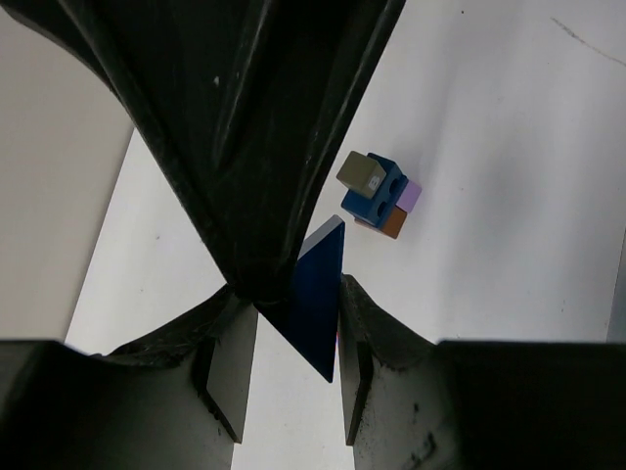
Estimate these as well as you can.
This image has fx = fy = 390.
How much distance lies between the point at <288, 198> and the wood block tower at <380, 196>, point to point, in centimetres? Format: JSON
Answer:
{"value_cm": 27.7}
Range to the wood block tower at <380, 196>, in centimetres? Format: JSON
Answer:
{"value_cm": 35.8}
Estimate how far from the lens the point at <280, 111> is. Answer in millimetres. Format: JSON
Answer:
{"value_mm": 85}
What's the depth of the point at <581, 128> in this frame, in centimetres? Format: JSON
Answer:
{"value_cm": 35.0}
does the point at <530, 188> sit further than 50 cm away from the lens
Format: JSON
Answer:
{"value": false}
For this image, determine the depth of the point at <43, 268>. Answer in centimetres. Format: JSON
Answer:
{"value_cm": 58.6}
